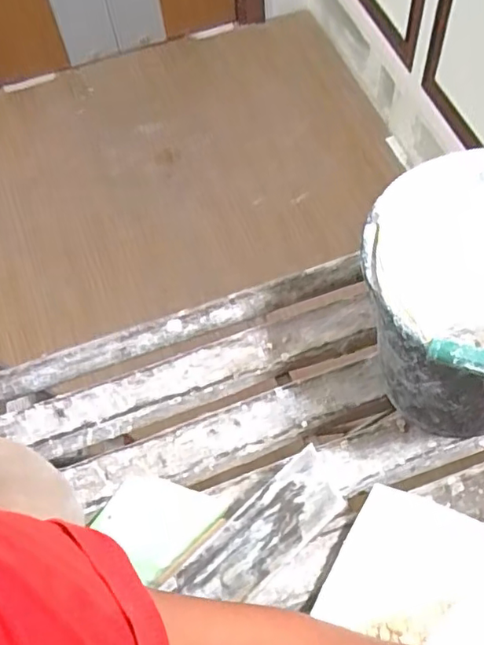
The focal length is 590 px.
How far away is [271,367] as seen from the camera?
0.785 m

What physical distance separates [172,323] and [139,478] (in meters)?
0.220

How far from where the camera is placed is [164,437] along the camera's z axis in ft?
2.402

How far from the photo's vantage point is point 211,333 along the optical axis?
2.723ft

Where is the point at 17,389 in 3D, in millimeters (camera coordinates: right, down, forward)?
(-294, 94, 786)

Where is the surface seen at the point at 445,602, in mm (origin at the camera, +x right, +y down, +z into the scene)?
(217, 298, 569)

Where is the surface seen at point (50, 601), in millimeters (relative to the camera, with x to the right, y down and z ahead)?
(-83, 120, 237)

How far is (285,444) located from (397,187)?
0.316 meters

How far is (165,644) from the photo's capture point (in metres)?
0.268

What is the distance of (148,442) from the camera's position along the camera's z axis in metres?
0.730

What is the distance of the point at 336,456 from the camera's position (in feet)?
2.291

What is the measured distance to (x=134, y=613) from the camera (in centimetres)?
26.6

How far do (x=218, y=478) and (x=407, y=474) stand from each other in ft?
0.769

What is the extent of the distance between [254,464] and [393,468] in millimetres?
171

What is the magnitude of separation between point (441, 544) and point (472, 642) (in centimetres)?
10.6

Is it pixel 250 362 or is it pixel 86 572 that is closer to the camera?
pixel 86 572

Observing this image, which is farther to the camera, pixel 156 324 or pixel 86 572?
pixel 156 324

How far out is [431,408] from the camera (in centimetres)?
64.5

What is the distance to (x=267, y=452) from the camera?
28.22 inches

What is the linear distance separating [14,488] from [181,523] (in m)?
0.388
